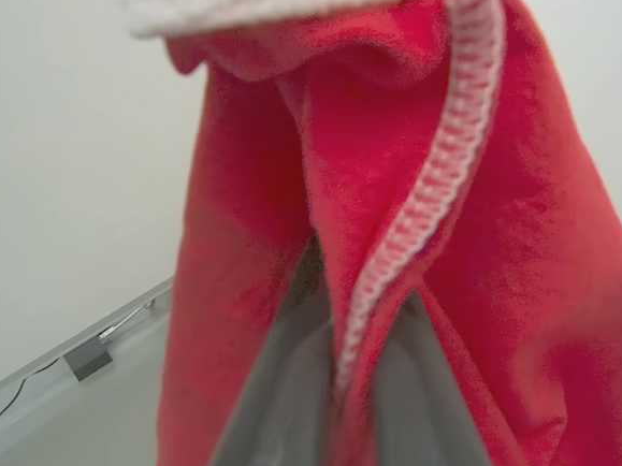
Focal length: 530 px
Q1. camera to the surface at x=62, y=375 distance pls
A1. about 85.3 centimetres

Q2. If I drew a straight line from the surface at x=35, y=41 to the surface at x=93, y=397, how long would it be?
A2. about 50.1 centimetres

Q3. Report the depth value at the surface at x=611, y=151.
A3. about 52.9 centimetres

